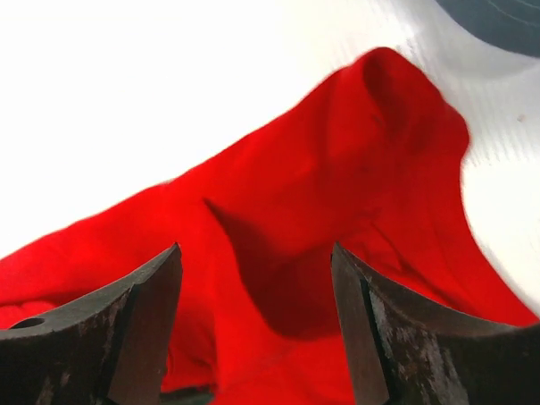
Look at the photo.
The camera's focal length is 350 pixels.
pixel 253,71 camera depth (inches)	8.3
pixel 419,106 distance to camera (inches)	7.1
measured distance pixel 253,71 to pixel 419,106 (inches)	3.8
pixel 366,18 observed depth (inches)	7.2
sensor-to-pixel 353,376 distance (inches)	4.4
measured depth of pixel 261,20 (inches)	7.9
